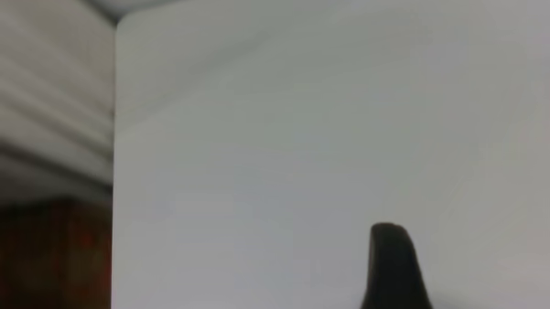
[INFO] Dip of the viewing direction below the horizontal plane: 66 degrees
